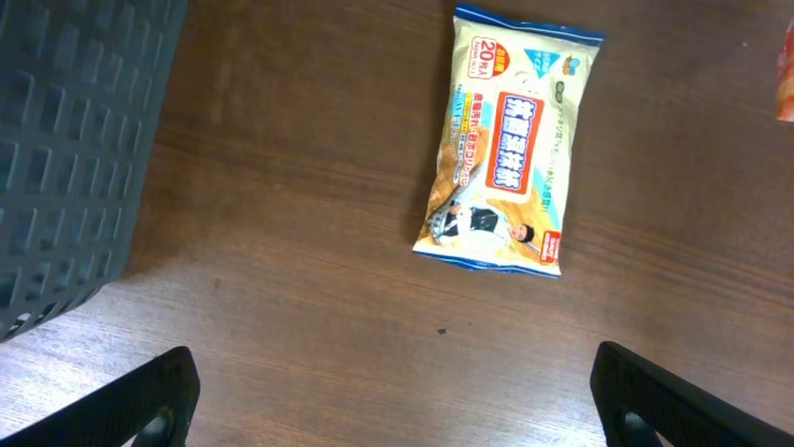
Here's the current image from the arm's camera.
### Forward gap along the gripper's axis between gripper tips and the packet seen at (522, 61)?
about 30.8 cm

### move needed by the fingertips to reach the dark basket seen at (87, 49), gripper frame
left: 19.0 cm; up: 6.1 cm; forward: 19.6 cm

### Is the packet seen at (522, 61) sitting left or right of the fingertips?
right

